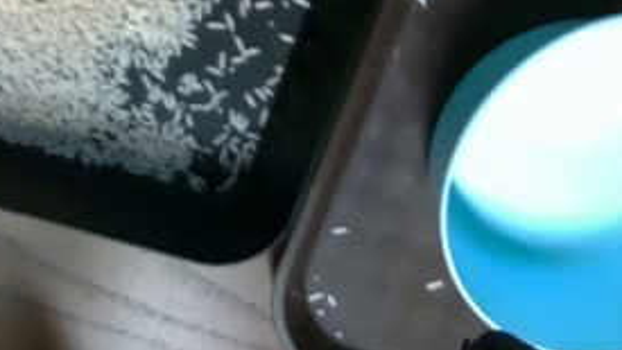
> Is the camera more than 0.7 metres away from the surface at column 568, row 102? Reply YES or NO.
NO
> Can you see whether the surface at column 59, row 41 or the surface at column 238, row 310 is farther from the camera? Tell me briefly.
The surface at column 238, row 310 is more distant.
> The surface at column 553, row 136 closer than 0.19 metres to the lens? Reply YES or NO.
NO
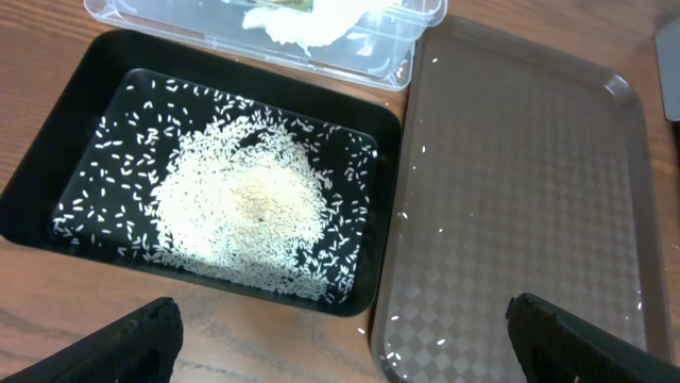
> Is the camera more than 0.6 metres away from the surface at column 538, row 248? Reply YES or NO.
NO
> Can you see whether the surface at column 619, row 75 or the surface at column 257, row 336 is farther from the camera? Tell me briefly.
The surface at column 619, row 75 is more distant.
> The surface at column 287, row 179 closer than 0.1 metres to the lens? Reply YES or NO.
NO
